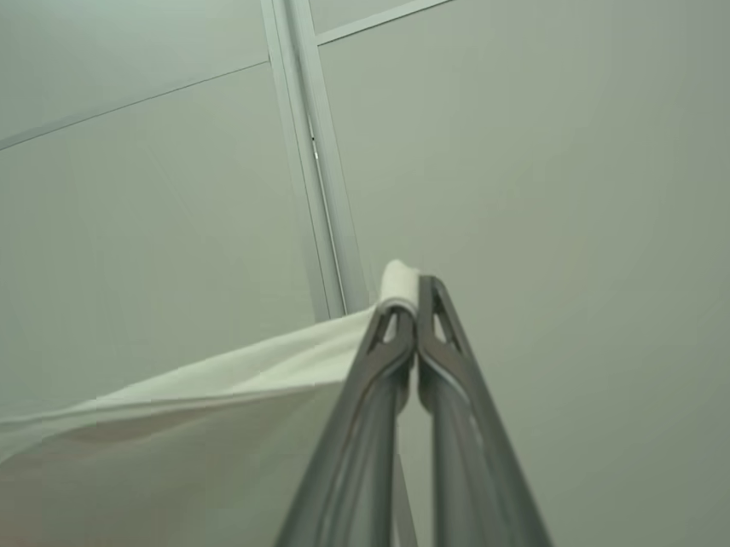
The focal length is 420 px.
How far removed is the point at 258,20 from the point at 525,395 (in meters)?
0.682

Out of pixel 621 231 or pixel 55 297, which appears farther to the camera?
pixel 55 297

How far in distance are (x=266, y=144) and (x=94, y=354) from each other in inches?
15.99

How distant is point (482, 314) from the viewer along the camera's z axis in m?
0.540

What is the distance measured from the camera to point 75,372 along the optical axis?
68.1 centimetres

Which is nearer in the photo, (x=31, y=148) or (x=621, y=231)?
(x=621, y=231)

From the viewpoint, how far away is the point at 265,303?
2.032ft

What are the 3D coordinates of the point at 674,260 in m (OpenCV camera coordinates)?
(0.385, -0.016, 0.475)

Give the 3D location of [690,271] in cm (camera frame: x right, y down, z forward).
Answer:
(40.3, -0.2, 46.9)

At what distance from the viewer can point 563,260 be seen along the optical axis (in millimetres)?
517

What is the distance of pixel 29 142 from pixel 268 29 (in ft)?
1.402

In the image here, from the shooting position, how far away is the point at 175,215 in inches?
26.58

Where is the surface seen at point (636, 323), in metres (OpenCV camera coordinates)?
(0.339, 0.063, 0.484)

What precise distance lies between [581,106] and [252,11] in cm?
52.1

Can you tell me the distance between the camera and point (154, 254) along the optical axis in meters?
0.673

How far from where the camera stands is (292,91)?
0.639 m

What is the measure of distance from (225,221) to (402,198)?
0.268 m

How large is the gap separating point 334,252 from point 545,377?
331mm

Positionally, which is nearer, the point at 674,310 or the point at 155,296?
the point at 674,310

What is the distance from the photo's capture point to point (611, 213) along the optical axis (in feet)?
1.649

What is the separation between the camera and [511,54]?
0.555 m
